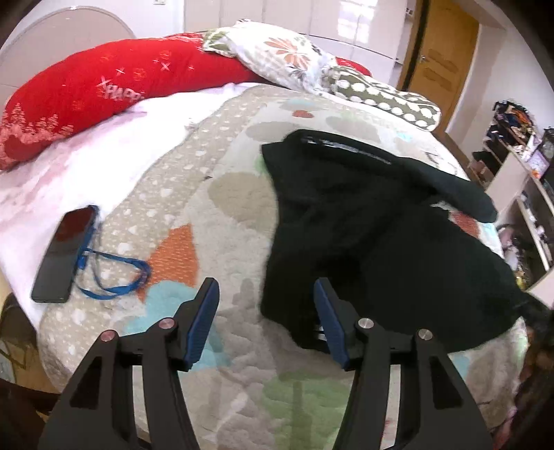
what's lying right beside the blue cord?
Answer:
a dark smartphone
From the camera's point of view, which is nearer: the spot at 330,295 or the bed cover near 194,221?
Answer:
The nearer one is the spot at 330,295.
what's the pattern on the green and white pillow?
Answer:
It's covered in white dots on a green background.
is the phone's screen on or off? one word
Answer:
Off
